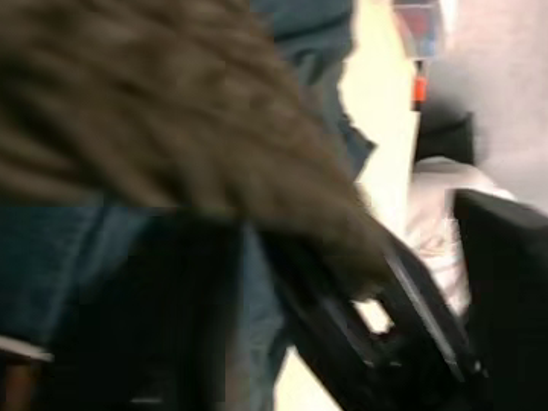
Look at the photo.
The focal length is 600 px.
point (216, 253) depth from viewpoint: 7.4 cm
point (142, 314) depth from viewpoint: 6.6 cm
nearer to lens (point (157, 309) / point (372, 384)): point (157, 309)
